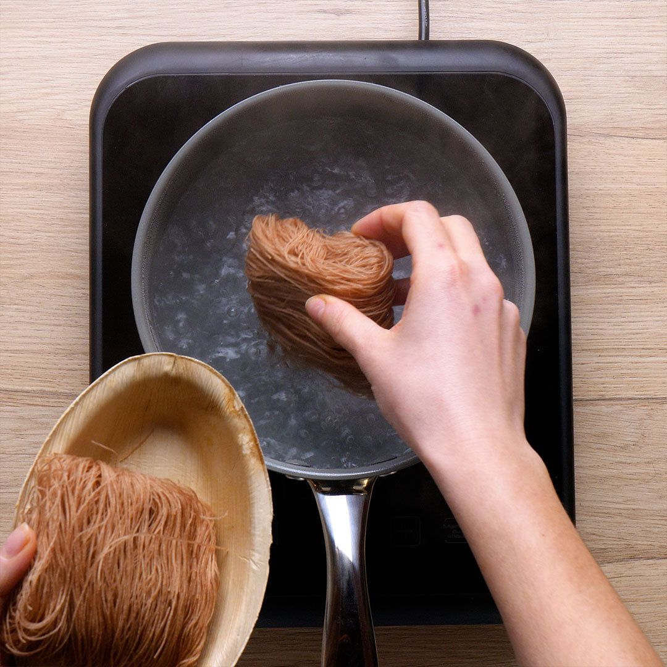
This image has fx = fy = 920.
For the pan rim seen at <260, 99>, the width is 8.6 inches.
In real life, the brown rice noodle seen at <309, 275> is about 4.7 inches long.
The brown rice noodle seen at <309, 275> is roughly 3.3 inches across.
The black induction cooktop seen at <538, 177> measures 12.0 inches across.
